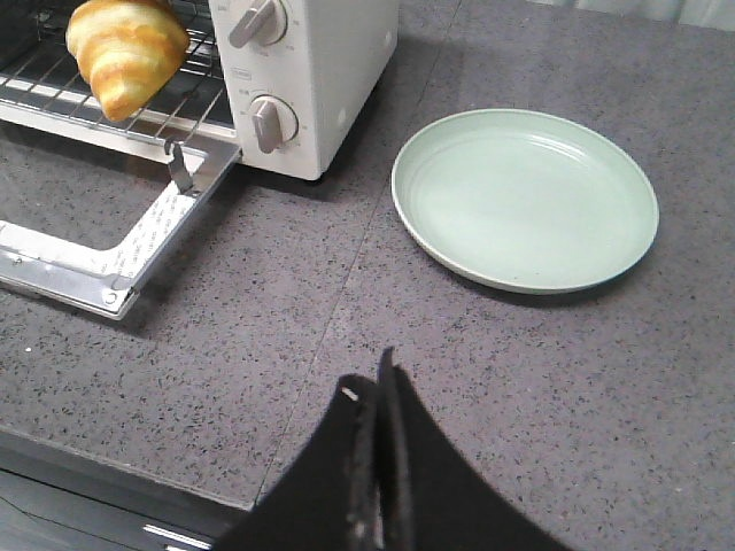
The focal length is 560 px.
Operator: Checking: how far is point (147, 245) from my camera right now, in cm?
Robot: Around 37 cm.
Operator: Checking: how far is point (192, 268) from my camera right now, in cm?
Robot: Around 41 cm.
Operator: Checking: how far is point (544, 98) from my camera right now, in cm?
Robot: Around 55 cm.
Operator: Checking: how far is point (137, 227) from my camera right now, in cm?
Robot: Around 39 cm.
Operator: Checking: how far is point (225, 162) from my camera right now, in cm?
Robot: Around 42 cm.
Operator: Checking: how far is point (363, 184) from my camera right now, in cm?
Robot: Around 47 cm.
